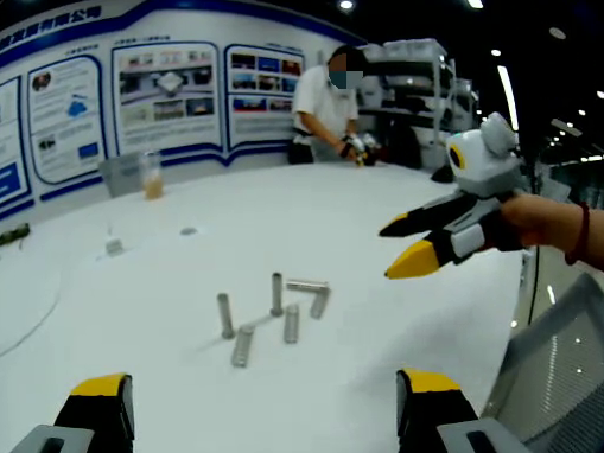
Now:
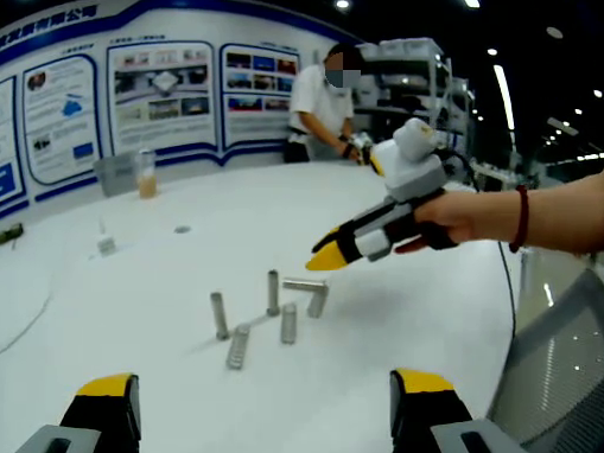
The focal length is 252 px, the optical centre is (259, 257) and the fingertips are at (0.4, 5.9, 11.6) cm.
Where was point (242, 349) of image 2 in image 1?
[247, 348]
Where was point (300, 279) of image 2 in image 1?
[303, 280]
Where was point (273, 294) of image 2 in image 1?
[277, 295]
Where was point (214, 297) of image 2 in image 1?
[220, 297]
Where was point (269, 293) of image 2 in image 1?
[273, 294]
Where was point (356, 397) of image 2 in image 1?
[357, 397]
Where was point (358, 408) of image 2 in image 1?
[359, 408]
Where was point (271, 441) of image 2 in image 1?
[272, 436]
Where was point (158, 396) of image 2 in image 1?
[164, 393]
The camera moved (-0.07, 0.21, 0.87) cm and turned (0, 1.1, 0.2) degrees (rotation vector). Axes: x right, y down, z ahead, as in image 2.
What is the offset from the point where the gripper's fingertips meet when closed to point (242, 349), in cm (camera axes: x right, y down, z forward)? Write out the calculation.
In image 1: (247, 348)
Lens distortion: small
With the camera's turn undone = (247, 348) rotated by (0, -1.1, -0.2) degrees = (242, 348)
Parallax in y = 348 - 349 = -1 px, too small to triangulate
Depth by eye ≈ 25.0 cm
Right of the camera ≈ -1.8 cm
Down from the camera ≈ 9.6 cm
Offset = (right, down, depth) - fingertips = (-1.8, 9.6, 25.0) - (0.4, 5.9, 11.6) = (-2.2, 3.7, 13.4) cm
Would the fingertips close on that exact spot? no
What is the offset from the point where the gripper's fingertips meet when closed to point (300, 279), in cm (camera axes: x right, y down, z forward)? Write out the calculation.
In image 1: (303, 280)
Lens distortion: small
With the camera's turn undone = (303, 280) rotated by (0, -1.1, -0.2) degrees = (298, 280)
Parallax in x = 298 - 300 = -2 px, too small to triangulate
Depth by eye ≈ 34.5 cm
Right of the camera = (x - centre x) * depth / focal length = (300 - 259) * 34.5 / 252 = 5.6 cm
Down from the camera = (y - centre y) * depth / focal length = (279 - 257) * 34.5 / 252 = 3.0 cm
Offset = (right, down, depth) - fingertips = (5.6, 3.0, 34.5) - (0.4, 5.9, 11.6) = (5.2, -2.9, 22.9) cm
Would the fingertips close on that exact spot? no
